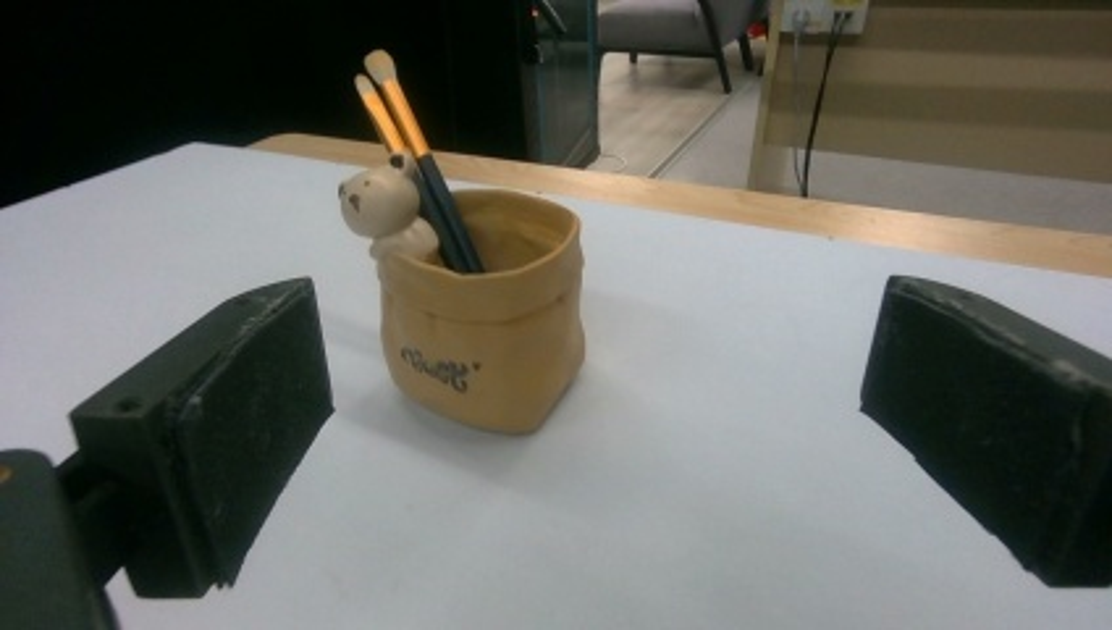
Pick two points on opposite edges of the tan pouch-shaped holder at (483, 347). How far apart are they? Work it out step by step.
Actual size ≈ 10.0 cm
Edges: (477, 190), (485, 428)
Apparent size = sqrt((485 - 477)^2 + (428 - 190)^2) = 238 px
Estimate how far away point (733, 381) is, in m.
0.250
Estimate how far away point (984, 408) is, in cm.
7.1
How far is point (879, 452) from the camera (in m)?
0.213
